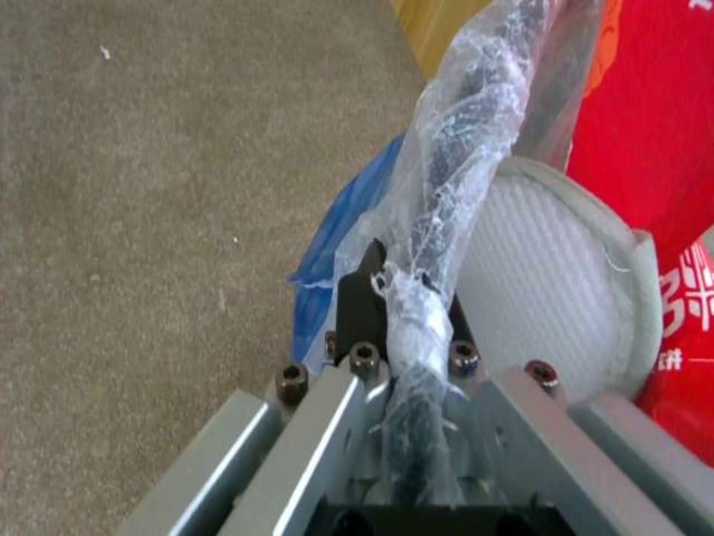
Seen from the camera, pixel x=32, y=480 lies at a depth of 277 millimetres.
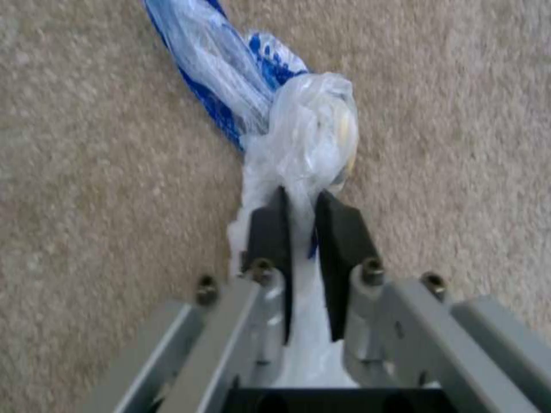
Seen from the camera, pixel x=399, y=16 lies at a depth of 162 millimetres.
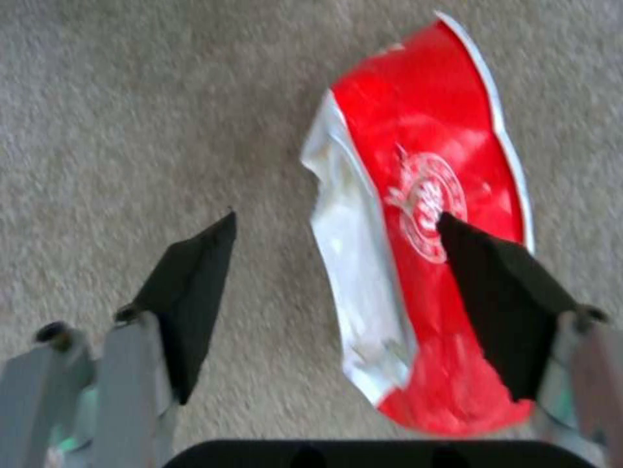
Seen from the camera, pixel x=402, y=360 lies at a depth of 156 millimetres.
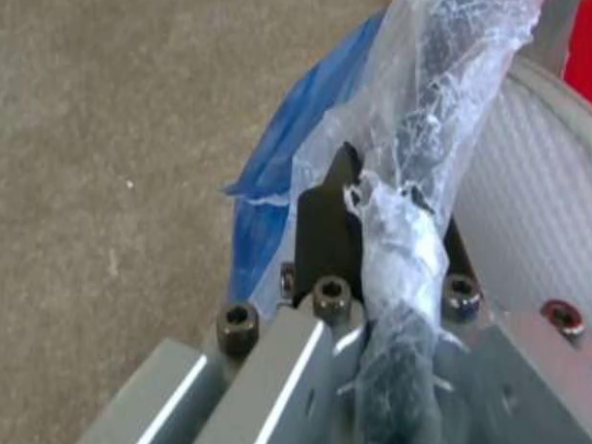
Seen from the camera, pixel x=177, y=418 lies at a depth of 79 millimetres.
